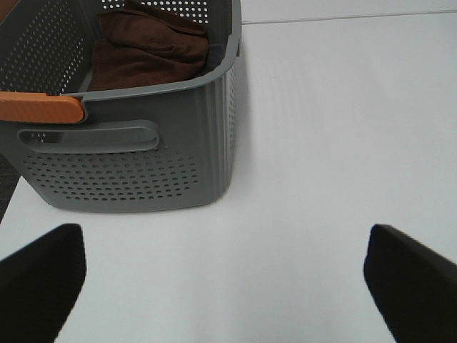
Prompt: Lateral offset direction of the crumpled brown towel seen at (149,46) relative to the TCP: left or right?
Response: left

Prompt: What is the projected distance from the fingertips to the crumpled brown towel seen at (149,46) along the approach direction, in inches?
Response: 16.4 in

